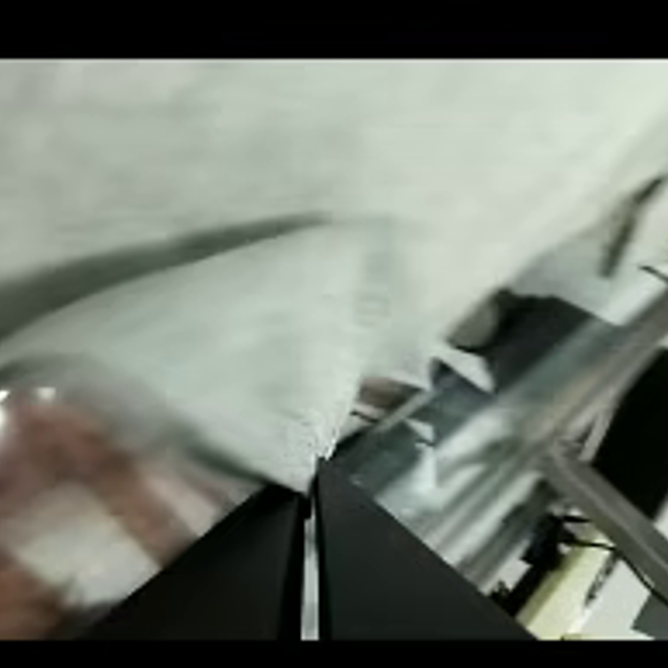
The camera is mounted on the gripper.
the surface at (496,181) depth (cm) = 29
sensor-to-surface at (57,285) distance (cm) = 16
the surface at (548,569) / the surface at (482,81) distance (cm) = 68
